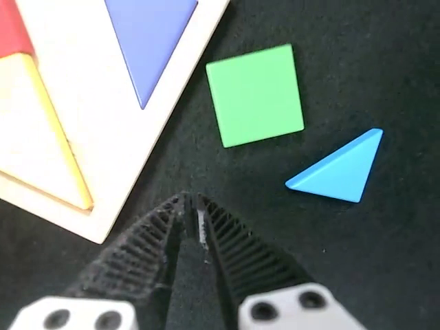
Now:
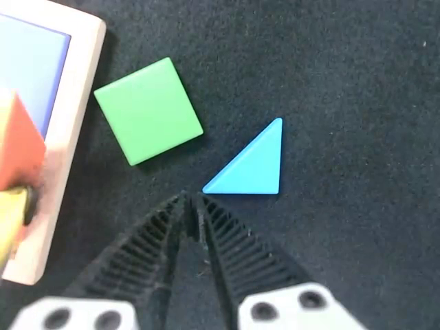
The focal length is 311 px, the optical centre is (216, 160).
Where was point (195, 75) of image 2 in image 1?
[306, 68]
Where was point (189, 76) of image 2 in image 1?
[299, 68]
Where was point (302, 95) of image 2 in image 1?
[404, 110]
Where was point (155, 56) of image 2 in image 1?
[271, 39]
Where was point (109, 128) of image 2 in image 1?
[206, 105]
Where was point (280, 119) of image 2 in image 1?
[380, 131]
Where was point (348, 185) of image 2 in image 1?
[421, 207]
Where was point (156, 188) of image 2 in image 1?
[237, 174]
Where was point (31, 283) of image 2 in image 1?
[99, 242]
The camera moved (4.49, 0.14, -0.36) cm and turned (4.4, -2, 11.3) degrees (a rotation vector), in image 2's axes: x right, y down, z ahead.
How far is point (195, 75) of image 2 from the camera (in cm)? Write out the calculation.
In image 1: (306, 68)
Lens distortion: small
With the camera's turn undone = (306, 68) rotated by (-4.4, 2, -11.3) degrees = (298, 76)
Parallax in x = 298 - 195 = 103 px
Pixels from centre = 298 - 216 = 82 px
Depth = (focal length * move right - pixels from centre * move ahead) / parallax = (311 * 4.49 - 82 * (-0.36)) / 103 = (1396.39 - (-29.52)) / 103 = 1425.91 / 103 = 13.8 cm
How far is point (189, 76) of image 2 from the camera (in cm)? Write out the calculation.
In image 1: (299, 68)
Lens distortion: small
With the camera's turn undone = (299, 68) rotated by (-4.4, 2, -11.3) degrees = (292, 77)
Parallax in x = 292 - 189 = 103 px
Pixels from centre = 292 - 216 = 76 px
Depth = (focal length * move right - pixels from centre * move ahead) / parallax = (311 * 4.49 - 76 * (-0.36)) / 103 = (1396.39 - (-27.36)) / 103 = 1423.75 / 103 = 13.8 cm
